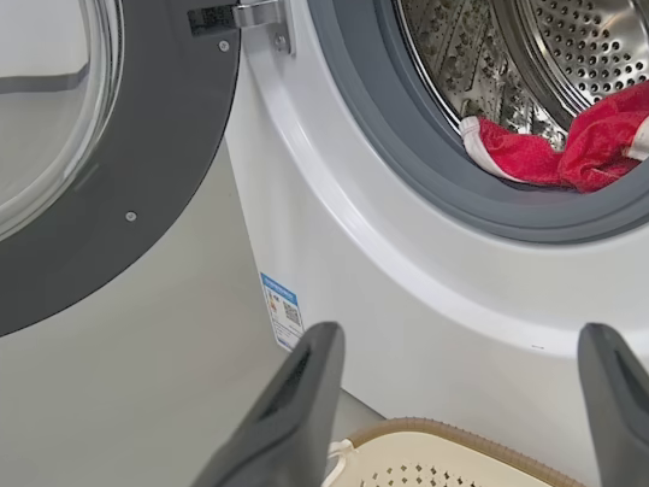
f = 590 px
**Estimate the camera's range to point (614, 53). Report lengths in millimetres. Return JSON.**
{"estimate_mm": 665}

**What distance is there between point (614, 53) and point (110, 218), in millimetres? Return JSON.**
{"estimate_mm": 567}

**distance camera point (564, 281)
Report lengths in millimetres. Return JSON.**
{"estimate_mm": 395}

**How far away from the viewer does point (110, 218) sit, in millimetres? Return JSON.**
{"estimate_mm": 502}

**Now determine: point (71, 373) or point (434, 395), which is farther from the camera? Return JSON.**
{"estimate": "point (71, 373)"}

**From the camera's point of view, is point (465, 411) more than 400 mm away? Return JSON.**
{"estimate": true}

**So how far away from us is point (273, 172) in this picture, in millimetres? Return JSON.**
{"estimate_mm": 595}

